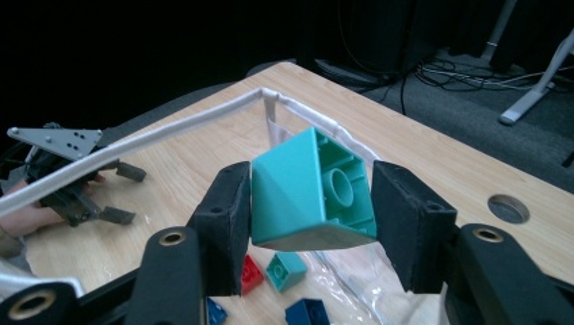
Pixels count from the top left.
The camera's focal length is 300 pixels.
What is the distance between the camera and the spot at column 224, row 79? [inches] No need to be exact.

64 in.

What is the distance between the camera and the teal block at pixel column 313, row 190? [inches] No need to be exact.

3 in.

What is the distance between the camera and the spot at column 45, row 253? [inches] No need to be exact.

15 in.

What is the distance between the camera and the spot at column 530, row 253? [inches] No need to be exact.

14 in.

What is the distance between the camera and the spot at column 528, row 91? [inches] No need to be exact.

63 in.

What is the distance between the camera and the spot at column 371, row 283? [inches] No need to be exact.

13 in.

